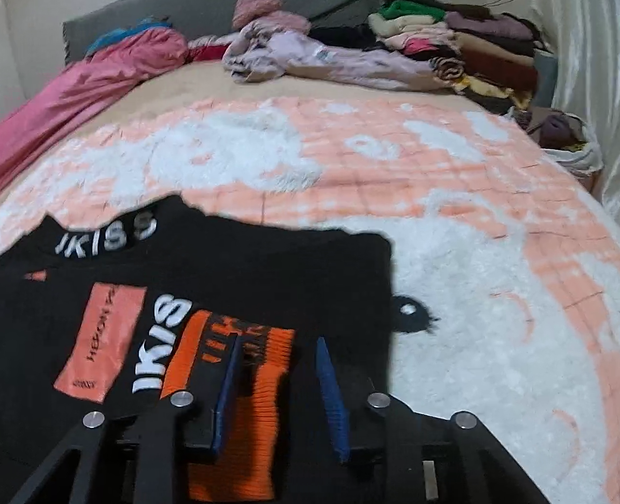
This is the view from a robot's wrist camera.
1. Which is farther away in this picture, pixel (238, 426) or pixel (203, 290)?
pixel (203, 290)
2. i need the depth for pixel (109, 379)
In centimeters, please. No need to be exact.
around 11 centimeters
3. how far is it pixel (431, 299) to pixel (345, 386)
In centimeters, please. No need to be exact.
around 10 centimeters
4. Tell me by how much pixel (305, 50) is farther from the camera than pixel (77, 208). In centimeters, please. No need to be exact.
around 47 centimeters
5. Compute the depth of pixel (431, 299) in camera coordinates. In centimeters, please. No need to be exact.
around 17 centimeters
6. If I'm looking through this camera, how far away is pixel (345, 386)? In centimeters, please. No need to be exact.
around 8 centimeters
